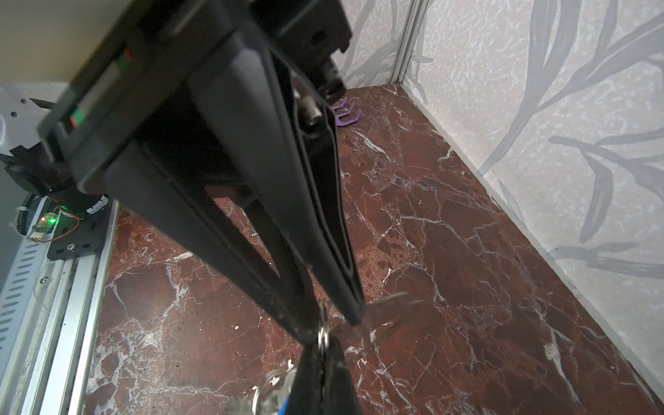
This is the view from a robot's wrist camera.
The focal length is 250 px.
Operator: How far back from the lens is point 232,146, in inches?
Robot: 2.5
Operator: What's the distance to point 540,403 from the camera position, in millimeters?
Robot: 345
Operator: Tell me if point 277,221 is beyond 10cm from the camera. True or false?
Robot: false
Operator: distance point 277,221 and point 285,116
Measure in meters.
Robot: 0.026
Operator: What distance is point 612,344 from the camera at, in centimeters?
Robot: 40.0
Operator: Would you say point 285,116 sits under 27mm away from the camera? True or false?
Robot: false
